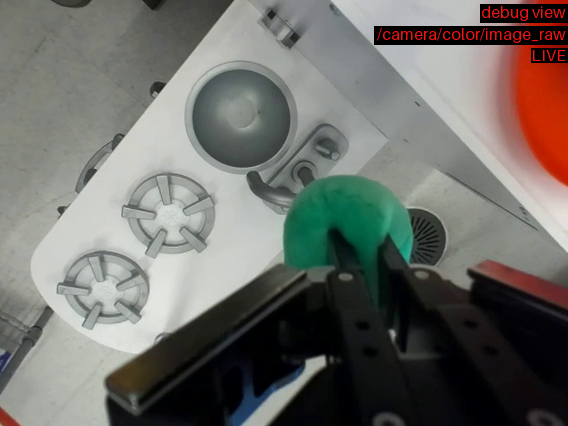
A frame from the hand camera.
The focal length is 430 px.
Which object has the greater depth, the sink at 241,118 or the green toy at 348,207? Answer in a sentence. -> Between the sink at 241,118 and the green toy at 348,207, the more distant from the lens is the sink.
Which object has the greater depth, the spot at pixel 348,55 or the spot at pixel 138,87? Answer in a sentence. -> Given the spot at pixel 348,55 and the spot at pixel 138,87, the farther one from the lens is the spot at pixel 138,87.
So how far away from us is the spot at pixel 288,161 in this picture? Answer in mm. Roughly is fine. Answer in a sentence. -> The spot at pixel 288,161 is at a depth of 659 millimeters.
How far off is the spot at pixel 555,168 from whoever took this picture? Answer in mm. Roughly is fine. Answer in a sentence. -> Measured from the camera, the spot at pixel 555,168 is 272 millimeters away.
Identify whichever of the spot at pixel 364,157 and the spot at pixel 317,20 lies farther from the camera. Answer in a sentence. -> Of the two, the spot at pixel 364,157 and the spot at pixel 317,20, the farther is the spot at pixel 364,157.
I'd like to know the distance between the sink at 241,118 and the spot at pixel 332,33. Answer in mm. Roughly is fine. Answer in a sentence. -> The actual distance between the sink at 241,118 and the spot at pixel 332,33 is close to 356 millimeters.
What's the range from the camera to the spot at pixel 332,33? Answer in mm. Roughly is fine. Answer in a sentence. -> Along the camera's viewing axis, the spot at pixel 332,33 is 312 millimeters out.
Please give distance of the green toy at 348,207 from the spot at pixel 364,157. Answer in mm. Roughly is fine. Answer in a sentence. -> The straight-line distance between the green toy at 348,207 and the spot at pixel 364,157 is 520 millimeters.
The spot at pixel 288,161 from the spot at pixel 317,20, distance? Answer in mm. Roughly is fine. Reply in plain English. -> Straight-line distance, the spot at pixel 288,161 to the spot at pixel 317,20: 346 millimeters.
